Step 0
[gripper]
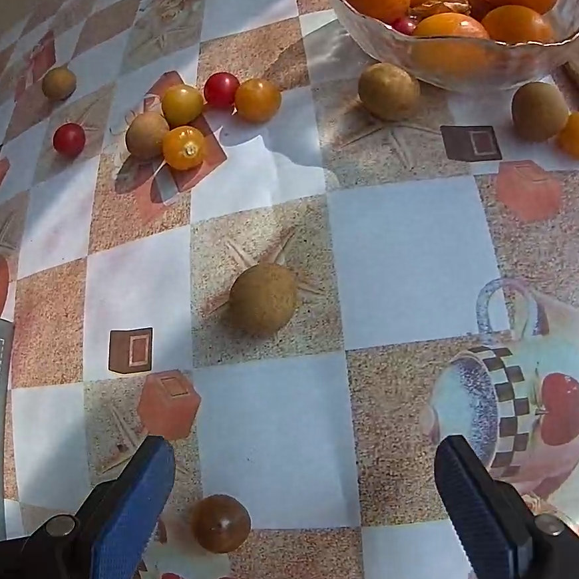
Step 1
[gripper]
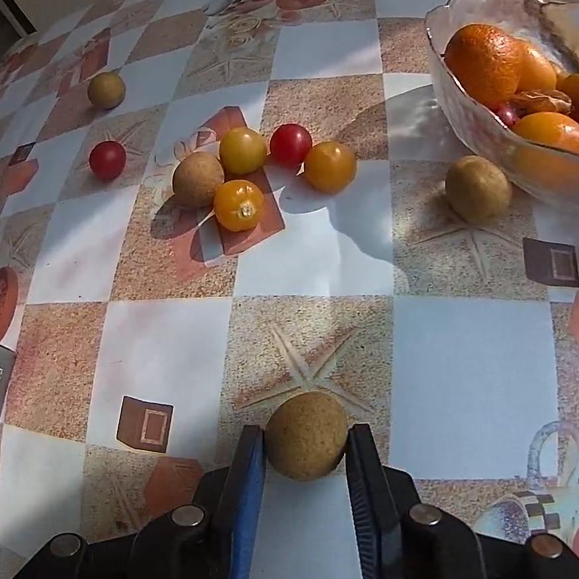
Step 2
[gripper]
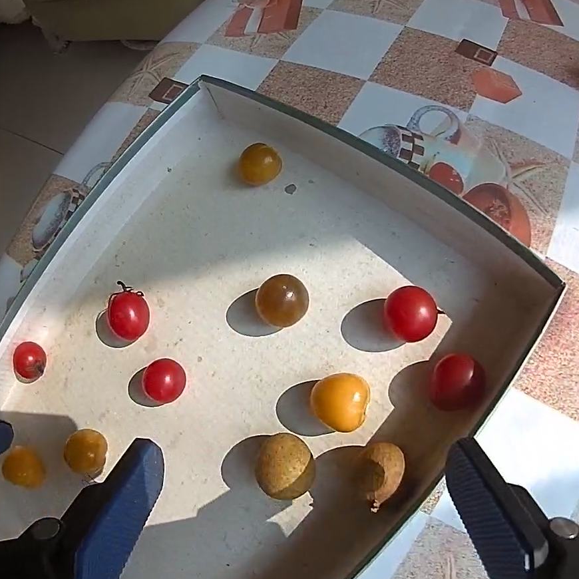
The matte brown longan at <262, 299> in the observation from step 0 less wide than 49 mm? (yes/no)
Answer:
yes
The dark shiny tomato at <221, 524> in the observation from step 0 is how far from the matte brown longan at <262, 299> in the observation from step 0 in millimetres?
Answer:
I get 81 mm.
